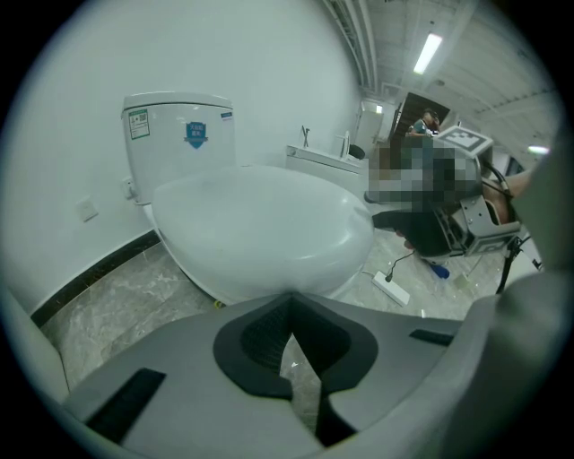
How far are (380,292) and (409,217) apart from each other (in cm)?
64.7

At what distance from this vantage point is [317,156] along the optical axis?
0.837 meters

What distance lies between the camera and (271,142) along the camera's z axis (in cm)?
107.8

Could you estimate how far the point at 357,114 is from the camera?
2.939 m

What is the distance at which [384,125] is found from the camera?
3.189m

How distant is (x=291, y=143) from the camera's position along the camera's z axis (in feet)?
4.358

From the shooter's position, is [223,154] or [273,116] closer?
[223,154]

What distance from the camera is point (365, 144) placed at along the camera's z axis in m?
3.769

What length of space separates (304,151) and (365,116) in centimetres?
457.2

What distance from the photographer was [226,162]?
0.411 metres

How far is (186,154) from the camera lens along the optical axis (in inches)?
11.38

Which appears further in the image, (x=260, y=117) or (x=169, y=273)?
(x=260, y=117)

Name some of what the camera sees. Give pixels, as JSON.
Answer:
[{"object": "lid", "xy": [259, 223]}]

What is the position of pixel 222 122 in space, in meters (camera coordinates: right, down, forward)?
(-0.206, -0.335, 0.341)

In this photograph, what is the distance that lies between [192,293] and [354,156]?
2.703 m

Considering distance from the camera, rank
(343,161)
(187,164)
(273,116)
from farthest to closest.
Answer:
(273,116)
(343,161)
(187,164)

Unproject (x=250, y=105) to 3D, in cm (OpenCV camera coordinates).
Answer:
(-25.8, -85.1, 73.3)

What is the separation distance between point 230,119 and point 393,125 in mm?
5250
